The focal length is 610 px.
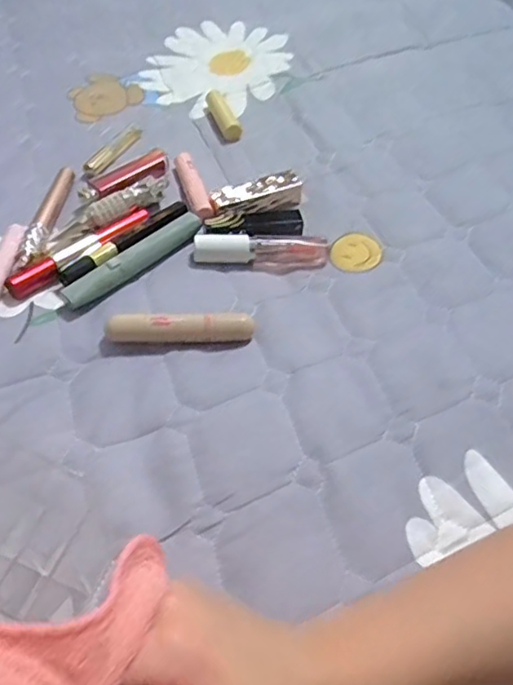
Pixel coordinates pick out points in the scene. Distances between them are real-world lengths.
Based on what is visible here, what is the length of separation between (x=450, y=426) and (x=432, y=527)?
68 millimetres

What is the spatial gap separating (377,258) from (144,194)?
0.658 ft

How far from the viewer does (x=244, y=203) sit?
0.52 meters

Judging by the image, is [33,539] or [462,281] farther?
[462,281]

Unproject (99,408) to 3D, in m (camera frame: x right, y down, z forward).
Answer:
(-0.103, 0.043, 0.401)

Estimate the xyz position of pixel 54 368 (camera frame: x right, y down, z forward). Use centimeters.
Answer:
(-13.9, 1.8, 41.8)

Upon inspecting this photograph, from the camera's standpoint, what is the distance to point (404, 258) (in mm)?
495

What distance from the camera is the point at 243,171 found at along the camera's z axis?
1.867 feet

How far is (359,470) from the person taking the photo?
379 mm

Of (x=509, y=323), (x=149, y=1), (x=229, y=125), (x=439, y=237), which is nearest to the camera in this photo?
(x=509, y=323)

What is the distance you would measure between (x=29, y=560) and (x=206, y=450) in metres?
0.12

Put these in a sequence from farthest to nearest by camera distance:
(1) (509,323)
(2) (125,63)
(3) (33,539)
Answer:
(2) (125,63), (1) (509,323), (3) (33,539)

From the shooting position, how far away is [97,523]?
1.162 feet

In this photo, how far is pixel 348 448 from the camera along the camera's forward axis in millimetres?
387

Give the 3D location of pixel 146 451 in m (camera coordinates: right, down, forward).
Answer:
(-0.069, 0.067, 0.384)

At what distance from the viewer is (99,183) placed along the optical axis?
53.0 cm

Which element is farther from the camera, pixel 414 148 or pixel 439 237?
pixel 414 148

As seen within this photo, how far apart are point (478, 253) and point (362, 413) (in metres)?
0.19

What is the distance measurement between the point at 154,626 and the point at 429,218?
40.5 centimetres

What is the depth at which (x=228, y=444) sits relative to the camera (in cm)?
38.8

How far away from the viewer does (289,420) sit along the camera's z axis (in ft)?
1.31

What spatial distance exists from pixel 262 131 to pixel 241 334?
267 millimetres
